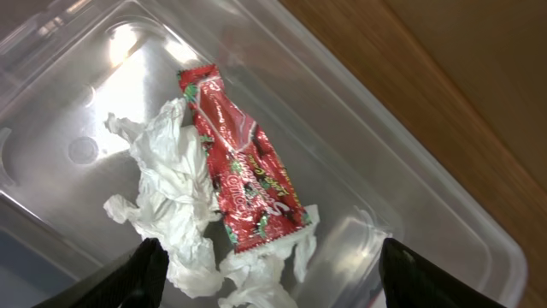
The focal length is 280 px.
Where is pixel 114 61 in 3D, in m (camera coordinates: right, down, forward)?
(-0.115, -0.068, 0.199)

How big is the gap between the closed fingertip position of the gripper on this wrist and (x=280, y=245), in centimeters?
9.2

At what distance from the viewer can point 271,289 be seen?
18.2 cm

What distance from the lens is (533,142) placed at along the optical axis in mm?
277

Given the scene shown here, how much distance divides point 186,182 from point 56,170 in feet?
0.305

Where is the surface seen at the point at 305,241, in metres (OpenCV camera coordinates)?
(0.021, 0.059, 0.187)

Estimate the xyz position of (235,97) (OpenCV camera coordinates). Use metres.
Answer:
(-0.030, -0.045, 0.219)

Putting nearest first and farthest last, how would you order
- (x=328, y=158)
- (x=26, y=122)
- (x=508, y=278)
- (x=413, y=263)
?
1. (x=413, y=263)
2. (x=508, y=278)
3. (x=26, y=122)
4. (x=328, y=158)

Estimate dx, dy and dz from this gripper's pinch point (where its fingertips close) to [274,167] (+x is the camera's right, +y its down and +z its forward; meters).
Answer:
(0.002, -0.025, 0.092)

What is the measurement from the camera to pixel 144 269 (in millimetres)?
80

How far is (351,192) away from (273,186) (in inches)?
3.45

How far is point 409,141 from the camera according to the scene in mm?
262

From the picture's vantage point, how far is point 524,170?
0.978 feet

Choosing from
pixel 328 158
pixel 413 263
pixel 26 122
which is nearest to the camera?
pixel 413 263

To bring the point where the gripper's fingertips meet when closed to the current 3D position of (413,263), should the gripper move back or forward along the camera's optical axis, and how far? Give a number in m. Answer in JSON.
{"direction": "back", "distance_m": 0.022}

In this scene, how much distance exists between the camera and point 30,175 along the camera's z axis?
0.601 feet

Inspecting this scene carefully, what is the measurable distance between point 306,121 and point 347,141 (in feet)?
0.138

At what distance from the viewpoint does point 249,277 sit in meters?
0.184

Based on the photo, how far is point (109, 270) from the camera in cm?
6.9

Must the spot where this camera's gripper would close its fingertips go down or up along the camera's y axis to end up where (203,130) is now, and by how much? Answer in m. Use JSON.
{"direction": "up", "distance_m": 0.050}

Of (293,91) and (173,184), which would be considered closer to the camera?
(173,184)

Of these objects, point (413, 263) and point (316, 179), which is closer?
point (413, 263)

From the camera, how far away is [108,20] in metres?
0.197

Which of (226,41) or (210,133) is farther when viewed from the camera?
(226,41)

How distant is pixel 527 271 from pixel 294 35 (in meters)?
0.345

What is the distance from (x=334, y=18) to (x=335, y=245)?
199 mm

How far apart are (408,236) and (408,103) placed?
12.3cm
